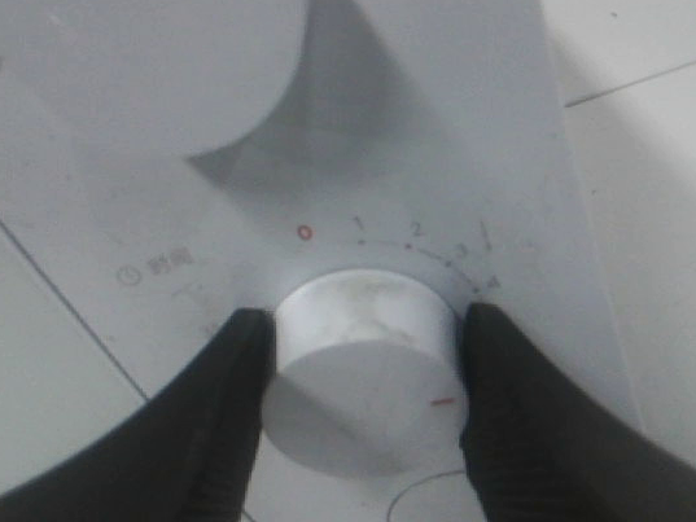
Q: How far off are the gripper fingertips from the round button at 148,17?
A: 7.2 centimeters
